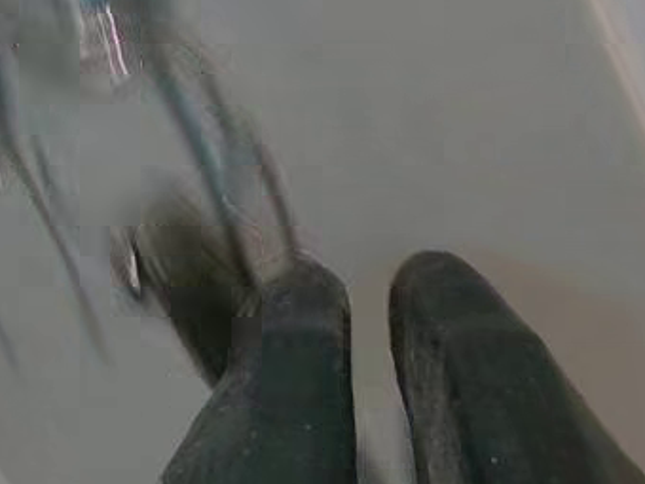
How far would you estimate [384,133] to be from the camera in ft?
0.33

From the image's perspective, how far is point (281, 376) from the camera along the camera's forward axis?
0.227ft

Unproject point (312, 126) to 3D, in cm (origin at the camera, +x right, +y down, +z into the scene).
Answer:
(-0.2, -1.6, 10.8)

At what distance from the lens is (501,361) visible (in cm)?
7.3

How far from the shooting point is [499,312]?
0.08m

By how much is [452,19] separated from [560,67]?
13 millimetres

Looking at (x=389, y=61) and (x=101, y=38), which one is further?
(x=101, y=38)

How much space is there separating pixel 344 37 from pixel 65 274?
108mm

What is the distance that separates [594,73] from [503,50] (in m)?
0.01

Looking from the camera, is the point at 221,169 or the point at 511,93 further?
the point at 221,169

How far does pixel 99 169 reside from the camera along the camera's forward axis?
145 mm

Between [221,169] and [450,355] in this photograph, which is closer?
[450,355]

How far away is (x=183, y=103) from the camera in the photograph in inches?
4.76

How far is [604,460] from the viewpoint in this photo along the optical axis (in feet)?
0.21

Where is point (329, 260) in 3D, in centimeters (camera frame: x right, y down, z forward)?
(0.1, 0.3, 11.9)

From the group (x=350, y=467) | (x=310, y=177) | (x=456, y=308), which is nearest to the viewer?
(x=350, y=467)

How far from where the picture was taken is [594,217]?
8.9 centimetres

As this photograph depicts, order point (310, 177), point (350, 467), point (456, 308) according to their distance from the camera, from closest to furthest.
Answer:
point (350, 467) → point (456, 308) → point (310, 177)

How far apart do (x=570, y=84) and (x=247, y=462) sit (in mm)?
53

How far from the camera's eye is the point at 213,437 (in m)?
0.06

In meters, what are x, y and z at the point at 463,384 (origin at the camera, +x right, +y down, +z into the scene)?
(0.013, 0.013, 0.070)
